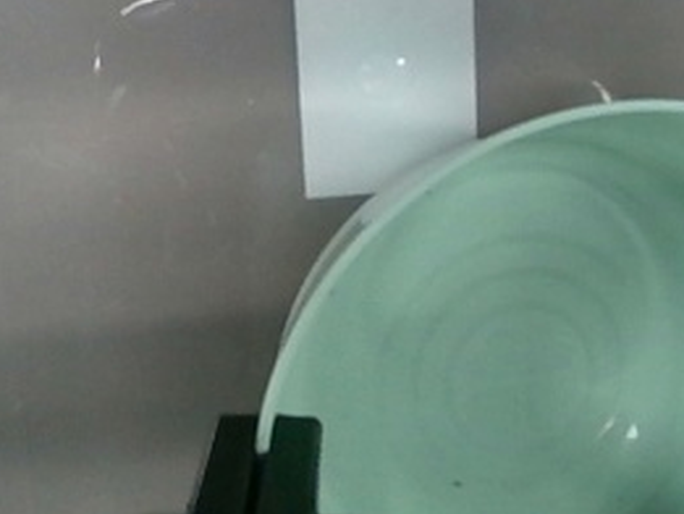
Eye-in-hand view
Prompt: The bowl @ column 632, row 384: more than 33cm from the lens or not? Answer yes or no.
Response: No.

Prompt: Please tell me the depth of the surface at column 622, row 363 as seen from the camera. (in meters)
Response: 0.212m or so.

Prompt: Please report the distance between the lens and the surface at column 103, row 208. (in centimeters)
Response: Its depth is about 19.7cm.

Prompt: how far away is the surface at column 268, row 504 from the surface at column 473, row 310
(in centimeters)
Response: Straight line: 8.0cm.

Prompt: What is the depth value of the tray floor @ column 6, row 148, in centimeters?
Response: Somewhere near 19.2cm.

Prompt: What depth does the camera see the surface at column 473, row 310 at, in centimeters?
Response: 20.6cm from the camera.

